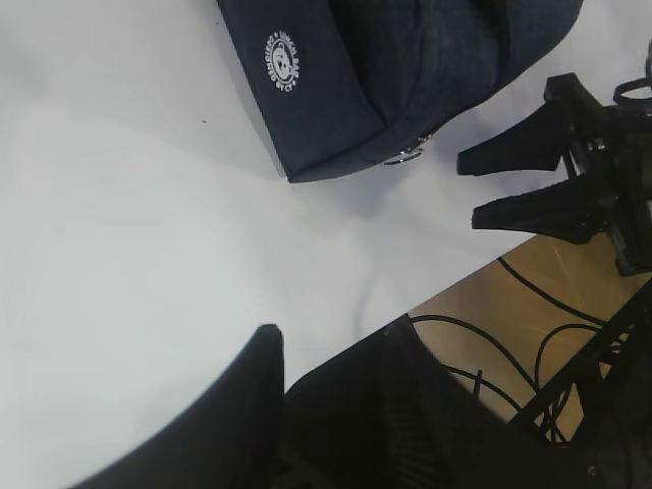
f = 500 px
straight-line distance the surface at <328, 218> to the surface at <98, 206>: 0.150 metres
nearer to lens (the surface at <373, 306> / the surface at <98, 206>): The surface at <98, 206>
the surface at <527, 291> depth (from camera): 1.212 metres
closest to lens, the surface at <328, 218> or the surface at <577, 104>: The surface at <577, 104>
